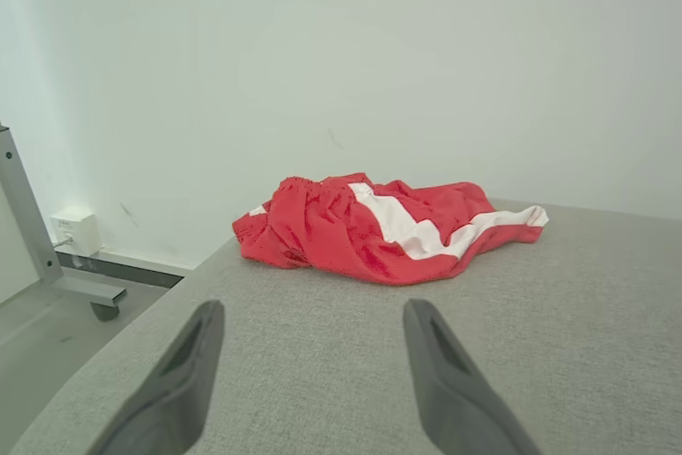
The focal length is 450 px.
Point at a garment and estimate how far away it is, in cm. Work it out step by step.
Pixel: (395, 235)
Edge pixels: (240, 217), (532, 242)
Size in the image = √((532 - 240)² + (242 - 217)²) = 293 px
Physical size ≈ 26.2 cm
Depth = focal length × physical size / size in the image = 450 × 26.2 / 293 = 40.2 cm
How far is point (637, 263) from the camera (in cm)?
35.3
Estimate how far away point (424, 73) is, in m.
0.625
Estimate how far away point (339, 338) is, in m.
0.305
